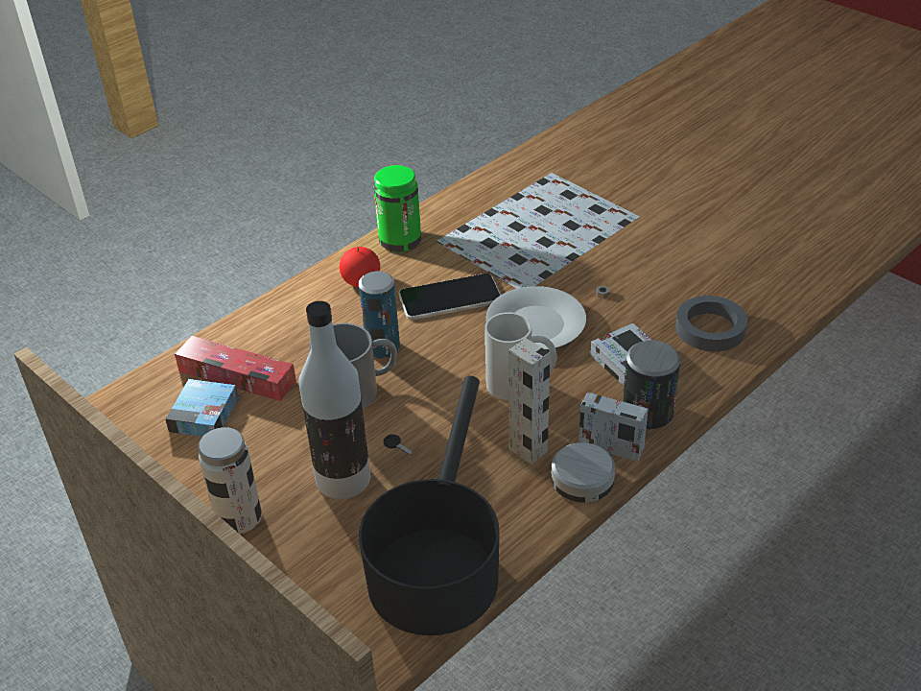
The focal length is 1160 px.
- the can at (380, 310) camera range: 1.71 meters
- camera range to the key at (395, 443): 1.64 meters
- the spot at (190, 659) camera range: 1.77 meters
